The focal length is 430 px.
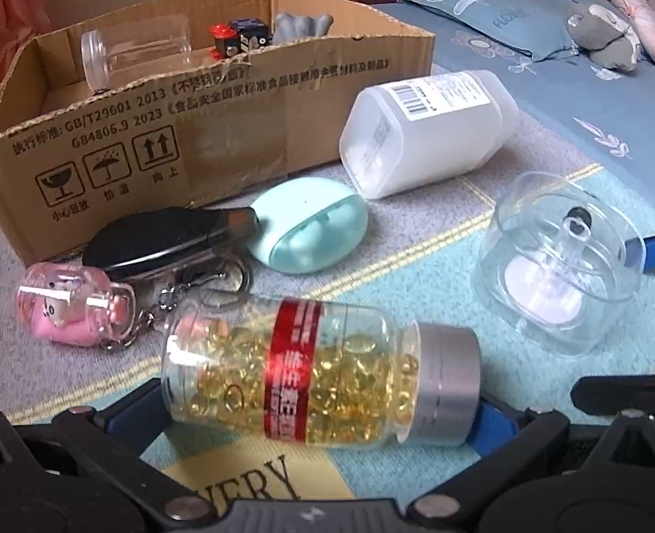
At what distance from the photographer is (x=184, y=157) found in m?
0.19

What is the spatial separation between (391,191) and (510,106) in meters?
0.08

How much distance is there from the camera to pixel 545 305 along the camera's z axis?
0.16m

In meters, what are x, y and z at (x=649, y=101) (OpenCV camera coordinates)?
(0.745, -0.387, 0.718)

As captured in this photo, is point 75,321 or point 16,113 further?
point 16,113

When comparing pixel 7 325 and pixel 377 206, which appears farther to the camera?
pixel 377 206

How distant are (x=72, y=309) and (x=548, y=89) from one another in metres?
0.80

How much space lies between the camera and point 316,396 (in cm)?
10.9

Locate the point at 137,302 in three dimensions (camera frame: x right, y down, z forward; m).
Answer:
(-0.080, 0.015, 0.167)

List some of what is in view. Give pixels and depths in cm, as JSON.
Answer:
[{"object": "cardboard box", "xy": [203, 139], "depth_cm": 18.8}, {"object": "white bottle", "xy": [425, 133], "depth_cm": 18.5}, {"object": "mint case", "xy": [311, 224], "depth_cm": 18.2}, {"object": "pink keychain charm", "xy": [72, 310], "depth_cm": 14.5}, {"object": "capsule bottle", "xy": [317, 373], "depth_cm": 11.0}, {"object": "black key fob", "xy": [157, 241], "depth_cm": 17.1}]

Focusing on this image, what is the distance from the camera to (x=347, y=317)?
122 mm

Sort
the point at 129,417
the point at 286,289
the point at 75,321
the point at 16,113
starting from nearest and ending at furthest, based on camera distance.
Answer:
the point at 129,417 < the point at 75,321 < the point at 286,289 < the point at 16,113

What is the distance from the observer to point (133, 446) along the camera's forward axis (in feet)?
0.32

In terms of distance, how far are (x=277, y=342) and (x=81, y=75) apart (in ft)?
1.18

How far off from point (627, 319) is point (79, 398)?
0.838 feet

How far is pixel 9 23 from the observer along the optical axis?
1.603 feet

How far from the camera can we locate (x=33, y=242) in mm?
171

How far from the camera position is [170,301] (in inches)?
6.78
